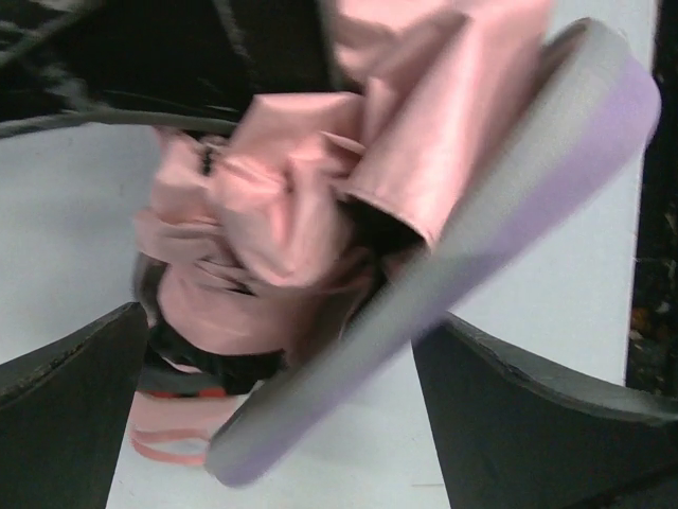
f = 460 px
### What's the depth of the grey-lilac hard case seen at (486, 223) in this frame in centimetres? Just the number.
9.7

### Which direction and how far sideways to align the fingertips with the grey-lilac hard case seen at (486, 223) in centimetres?
4.5 right

